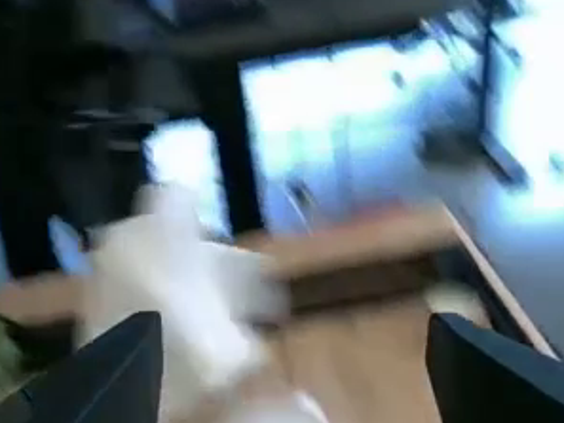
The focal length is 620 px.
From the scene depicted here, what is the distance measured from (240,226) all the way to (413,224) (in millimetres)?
355

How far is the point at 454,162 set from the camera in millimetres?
2688

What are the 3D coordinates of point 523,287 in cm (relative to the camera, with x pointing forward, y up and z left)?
(199.7, -24.2, -75.7)

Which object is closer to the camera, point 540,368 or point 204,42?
point 540,368

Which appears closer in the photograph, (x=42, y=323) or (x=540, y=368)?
(x=540, y=368)

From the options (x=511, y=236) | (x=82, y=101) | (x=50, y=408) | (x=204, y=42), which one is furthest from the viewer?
(x=511, y=236)

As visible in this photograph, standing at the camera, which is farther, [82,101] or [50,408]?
[82,101]

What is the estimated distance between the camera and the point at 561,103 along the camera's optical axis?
3019mm

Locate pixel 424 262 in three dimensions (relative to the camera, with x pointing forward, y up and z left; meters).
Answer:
(0.800, -0.066, -0.180)

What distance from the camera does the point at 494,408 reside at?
84 mm

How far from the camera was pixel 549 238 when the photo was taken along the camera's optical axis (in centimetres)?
219.9

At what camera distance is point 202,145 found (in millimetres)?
1045

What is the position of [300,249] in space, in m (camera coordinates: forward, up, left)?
(0.865, -0.053, -0.024)

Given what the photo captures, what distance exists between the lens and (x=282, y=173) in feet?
8.911

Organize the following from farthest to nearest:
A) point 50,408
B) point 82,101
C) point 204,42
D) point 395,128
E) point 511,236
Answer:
point 395,128 > point 511,236 > point 204,42 > point 82,101 > point 50,408

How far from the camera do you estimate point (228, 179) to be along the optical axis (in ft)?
3.551

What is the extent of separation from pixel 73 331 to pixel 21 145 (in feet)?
1.519

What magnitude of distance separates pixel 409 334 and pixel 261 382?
0.178 metres

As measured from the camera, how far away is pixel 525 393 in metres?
0.077

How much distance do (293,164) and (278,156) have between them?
112mm

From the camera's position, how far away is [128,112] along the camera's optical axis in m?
0.386

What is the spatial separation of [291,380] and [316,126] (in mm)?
2493

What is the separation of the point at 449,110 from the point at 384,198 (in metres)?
0.791
